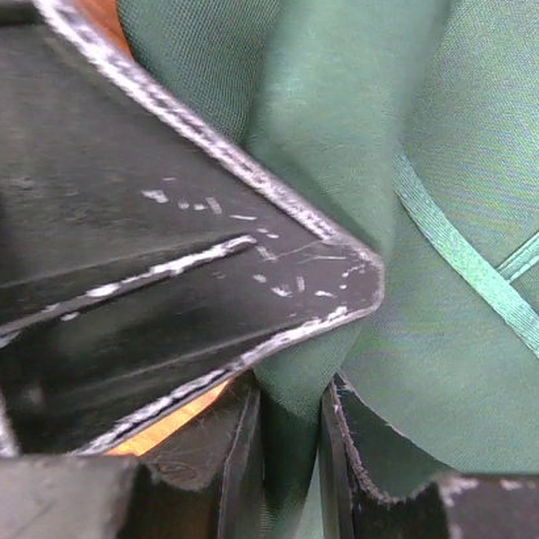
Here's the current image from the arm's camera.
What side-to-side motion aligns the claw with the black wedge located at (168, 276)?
About 2.0 cm left.
